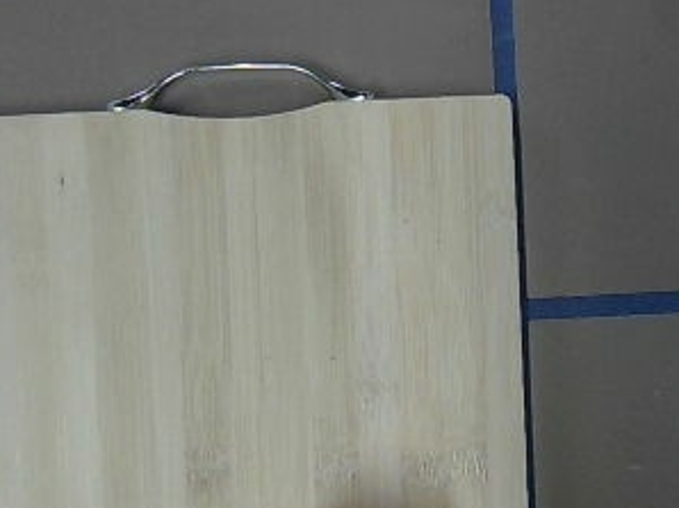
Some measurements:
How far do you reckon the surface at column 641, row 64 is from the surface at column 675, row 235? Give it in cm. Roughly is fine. 8 cm
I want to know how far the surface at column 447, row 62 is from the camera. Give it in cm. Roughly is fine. 47 cm
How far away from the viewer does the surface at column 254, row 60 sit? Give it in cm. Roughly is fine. 48 cm
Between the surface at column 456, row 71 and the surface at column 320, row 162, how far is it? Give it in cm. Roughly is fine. 7 cm
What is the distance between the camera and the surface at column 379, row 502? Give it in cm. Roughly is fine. 47 cm
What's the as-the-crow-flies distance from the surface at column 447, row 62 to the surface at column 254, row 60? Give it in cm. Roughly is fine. 9 cm
